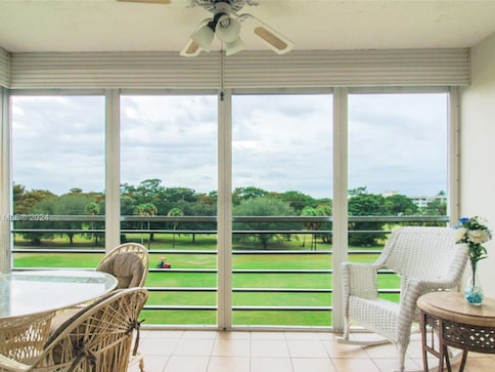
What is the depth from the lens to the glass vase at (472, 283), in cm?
199.6
